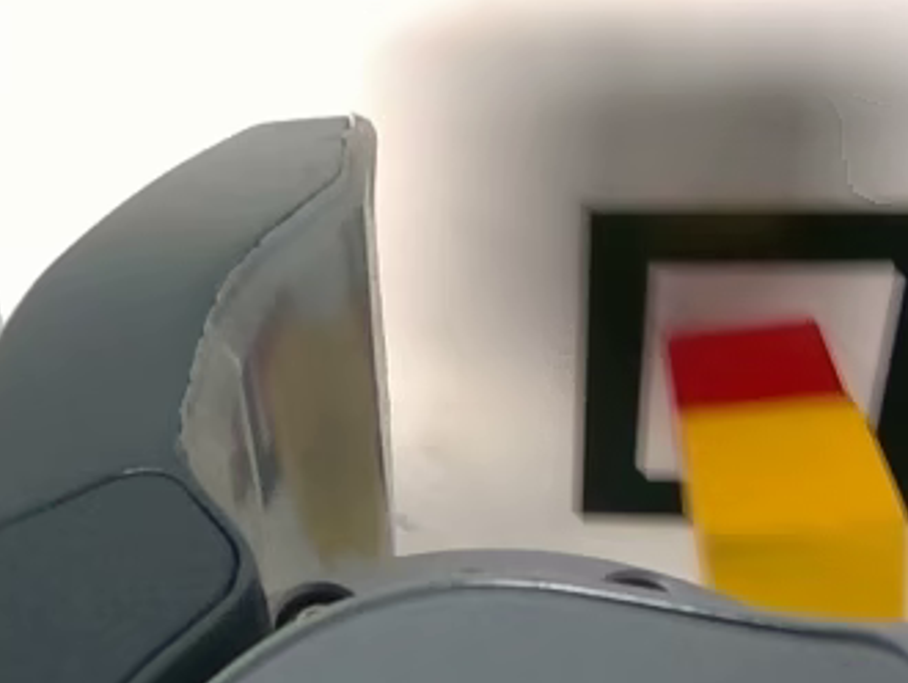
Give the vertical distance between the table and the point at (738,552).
7.6 cm.
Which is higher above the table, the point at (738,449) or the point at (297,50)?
The point at (738,449).
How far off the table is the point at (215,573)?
20.3 cm.
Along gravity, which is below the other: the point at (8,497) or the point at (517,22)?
The point at (517,22).
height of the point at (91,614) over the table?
20.6 cm.
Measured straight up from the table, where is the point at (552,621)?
20.7 cm.
